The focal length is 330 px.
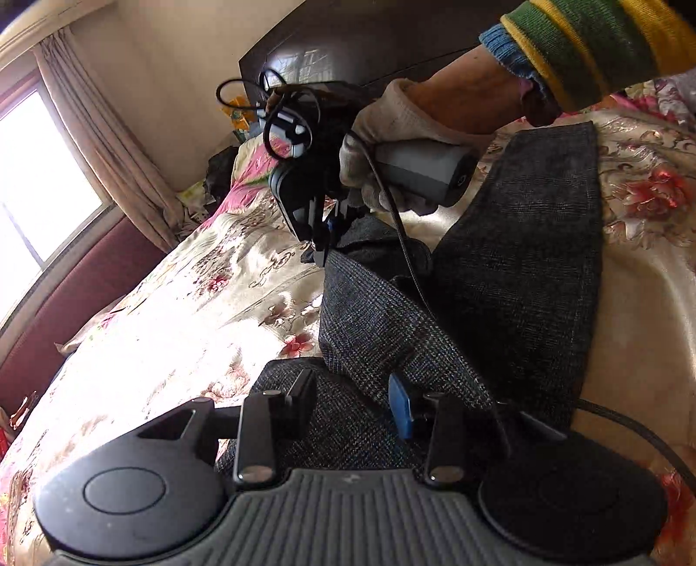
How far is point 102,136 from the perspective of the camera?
4.688ft

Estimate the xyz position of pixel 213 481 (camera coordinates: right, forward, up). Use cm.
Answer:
(-2.8, 5.4, -3.6)

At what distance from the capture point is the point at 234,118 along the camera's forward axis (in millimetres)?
1483

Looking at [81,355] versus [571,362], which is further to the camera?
[81,355]

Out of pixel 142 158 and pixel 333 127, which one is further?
pixel 142 158

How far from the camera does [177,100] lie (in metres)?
1.64

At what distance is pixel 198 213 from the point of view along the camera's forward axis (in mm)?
1865

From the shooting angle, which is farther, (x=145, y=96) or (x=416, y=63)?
(x=145, y=96)

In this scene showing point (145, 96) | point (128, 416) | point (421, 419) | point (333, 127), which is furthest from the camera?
point (145, 96)

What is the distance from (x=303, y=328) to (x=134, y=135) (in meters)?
2.24

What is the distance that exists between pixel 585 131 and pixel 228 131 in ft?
6.45

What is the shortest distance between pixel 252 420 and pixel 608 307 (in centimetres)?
22.9

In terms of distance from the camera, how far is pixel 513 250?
0.26 m

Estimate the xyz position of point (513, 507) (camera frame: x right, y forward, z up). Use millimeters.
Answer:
(31, 46, -38)

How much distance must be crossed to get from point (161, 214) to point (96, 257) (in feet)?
1.76

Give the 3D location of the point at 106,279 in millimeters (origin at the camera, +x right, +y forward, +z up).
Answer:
(-1555, 1627, 152)

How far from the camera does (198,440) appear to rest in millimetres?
69

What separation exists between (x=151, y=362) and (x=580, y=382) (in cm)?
55.6

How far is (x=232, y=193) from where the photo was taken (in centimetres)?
94.0

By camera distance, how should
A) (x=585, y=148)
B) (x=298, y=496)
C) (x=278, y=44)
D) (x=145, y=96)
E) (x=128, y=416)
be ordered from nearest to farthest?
(x=298, y=496), (x=585, y=148), (x=128, y=416), (x=278, y=44), (x=145, y=96)

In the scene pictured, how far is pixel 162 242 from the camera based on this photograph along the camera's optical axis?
1822 millimetres

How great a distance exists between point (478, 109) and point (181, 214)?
2158 mm

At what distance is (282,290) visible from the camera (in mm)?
423
